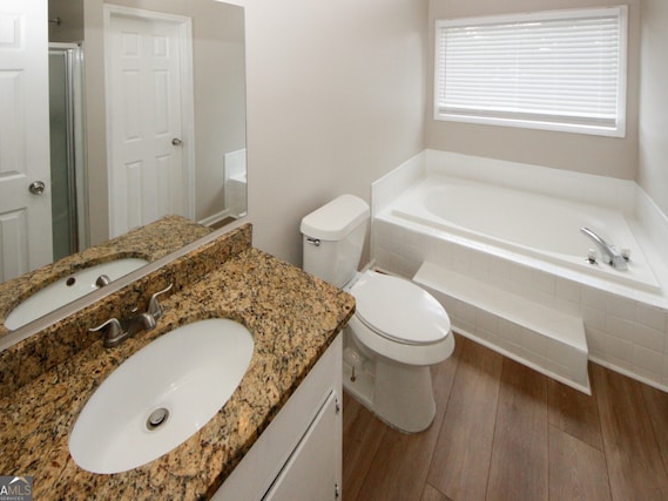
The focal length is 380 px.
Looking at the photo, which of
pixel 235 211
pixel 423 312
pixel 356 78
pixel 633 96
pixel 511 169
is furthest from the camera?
pixel 511 169

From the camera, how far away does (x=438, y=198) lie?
308 centimetres

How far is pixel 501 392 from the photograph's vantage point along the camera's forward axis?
1829 millimetres

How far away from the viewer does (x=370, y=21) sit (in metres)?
2.20

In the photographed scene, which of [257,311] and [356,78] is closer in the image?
[257,311]

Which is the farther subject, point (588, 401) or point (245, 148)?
point (588, 401)

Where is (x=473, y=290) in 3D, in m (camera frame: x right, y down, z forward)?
(0.84, 0.24, 2.27)

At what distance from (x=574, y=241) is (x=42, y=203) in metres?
2.94

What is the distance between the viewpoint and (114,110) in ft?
3.02

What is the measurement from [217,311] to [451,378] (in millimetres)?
1367

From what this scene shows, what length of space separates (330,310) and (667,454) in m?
1.56

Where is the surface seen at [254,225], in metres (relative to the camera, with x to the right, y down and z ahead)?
(-0.33, -0.10, 1.57)

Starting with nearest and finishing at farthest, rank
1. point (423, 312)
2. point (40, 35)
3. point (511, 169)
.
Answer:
1. point (40, 35)
2. point (423, 312)
3. point (511, 169)

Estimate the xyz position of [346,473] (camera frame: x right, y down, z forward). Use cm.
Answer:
(5, 87, 146)

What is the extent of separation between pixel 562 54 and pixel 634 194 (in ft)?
3.68

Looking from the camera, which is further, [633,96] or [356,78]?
[633,96]

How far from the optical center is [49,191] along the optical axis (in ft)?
2.65

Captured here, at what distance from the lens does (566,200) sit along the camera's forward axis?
286 cm

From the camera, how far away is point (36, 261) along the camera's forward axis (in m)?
0.82

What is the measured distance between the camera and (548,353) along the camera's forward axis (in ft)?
6.32

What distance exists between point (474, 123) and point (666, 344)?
2.08 m

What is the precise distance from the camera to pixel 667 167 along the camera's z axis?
2052 millimetres

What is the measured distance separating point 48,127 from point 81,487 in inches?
26.9
